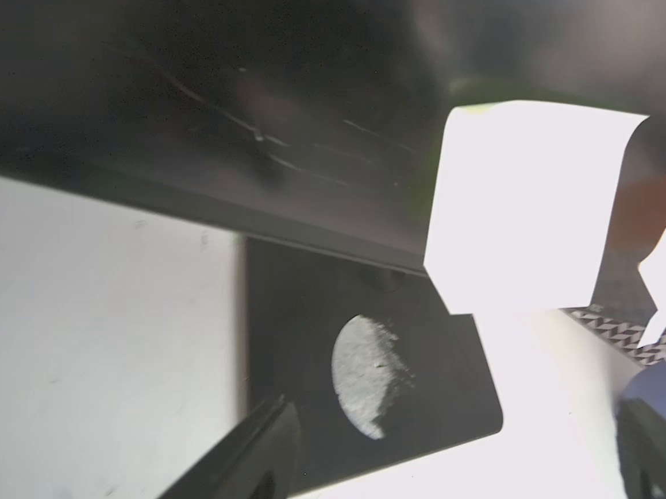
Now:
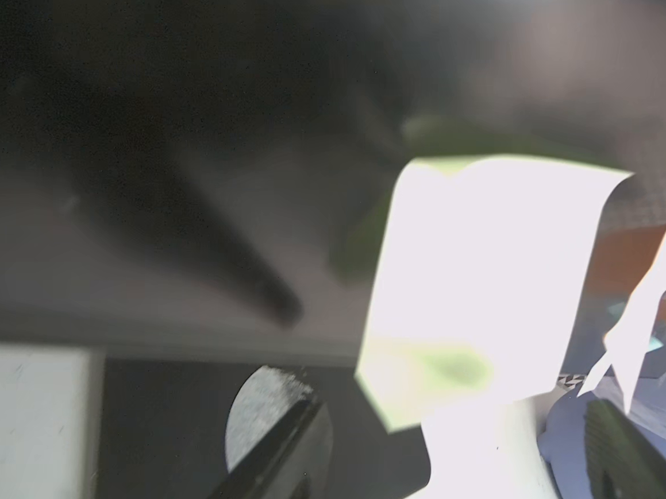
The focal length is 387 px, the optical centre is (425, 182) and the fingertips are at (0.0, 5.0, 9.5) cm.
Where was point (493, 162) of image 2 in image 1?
[516, 104]
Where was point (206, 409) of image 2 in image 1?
[317, 336]
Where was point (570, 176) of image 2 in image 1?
[590, 117]
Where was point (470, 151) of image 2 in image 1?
[502, 99]
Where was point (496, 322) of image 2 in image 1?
[528, 243]
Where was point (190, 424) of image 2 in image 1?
[306, 350]
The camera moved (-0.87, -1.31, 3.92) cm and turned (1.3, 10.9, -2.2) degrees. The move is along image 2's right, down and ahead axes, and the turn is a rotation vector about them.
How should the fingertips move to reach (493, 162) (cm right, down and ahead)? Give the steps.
In image 1: (516, 104)
Lens distortion: small
Corrected for the turn = (516, 104) rotated by (-1.3, -10.9, 2.2) degrees = (443, 117)
Disparity in x = 443 − 493 = -50 px
Pixels from centre = 443 − 425 = 18 px
Depth = (focal length × move right − pixels from centre × move ahead) / disparity = (387 × (-0.87) − 18 × 3.92) / (-50) = (-336.69 − 70.56) / (-50) = -407.25 / (-50) = 8.1 cm
Right of the camera = (x − centre x) × depth / focal length = (493 − 425) × 8.1 / 387 = 1.4 cm
Down from the camera = (y − centre y) × depth / focal length = (162 − 182) × 8.1 / 387 = -0.4 cm
From the fingertips = (right, down, depth) − fingertips = (1.4, -0.4, 8.1) − (0.0, 5.0, 9.5) = (1.4, -5.4, -1.4) cm
Would the fingertips close on that exact spot? no
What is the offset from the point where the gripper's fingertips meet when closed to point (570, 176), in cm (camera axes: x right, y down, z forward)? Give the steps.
In image 1: (590, 117)
Lens distortion: small
Corrected for the turn = (590, 117) rotated by (-1.3, -10.9, 2.2) degrees = (510, 134)
Disparity in x = 510 − 570 = -60 px
Pixels from centre = 510 − 425 = 85 px
Depth = (focal length × move right − pixels from centre × move ahead) / disparity = (387 × (-0.87) − 85 × 3.92) / (-60) = (-336.69 − 333.2) / (-60) = -669.89 / (-60) = 11.2 cm
Right of the camera = (x − centre x) × depth / focal length = (570 − 425) × 11.2 / 387 = 4.2 cm
Down from the camera = (y − centre y) × depth / focal length = (176 − 182) × 11.2 / 387 = -0.2 cm
From the fingertips = (right, down, depth) − fingertips = (4.2, -0.2, 11.2) − (0.0, 5.0, 9.5) = (4.2, -5.2, 1.7) cm
Would the fingertips close on that exact spot? no
